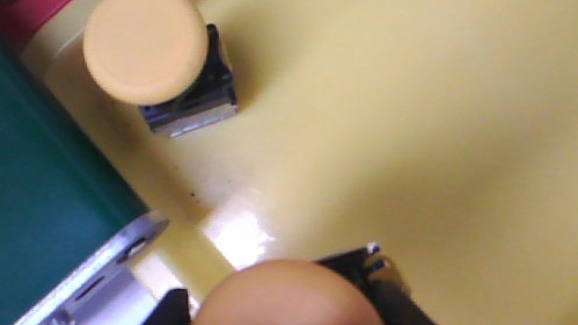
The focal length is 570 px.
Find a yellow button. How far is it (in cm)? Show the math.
Location: (146, 41)
Opposite edges: (91, 71), (200, 16)
Size in the image = √((200 − 91)² + (71 − 16)²) = 122 px
Actual size ≈ 3.8 cm
Depth = focal length × actual size / size in the image = 570 × 3.8 / 122 = 17.8 cm
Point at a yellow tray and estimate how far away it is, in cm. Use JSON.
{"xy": [443, 65], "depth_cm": 24.9}
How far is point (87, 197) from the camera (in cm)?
18.1
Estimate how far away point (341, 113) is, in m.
0.25
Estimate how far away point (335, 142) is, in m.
0.25
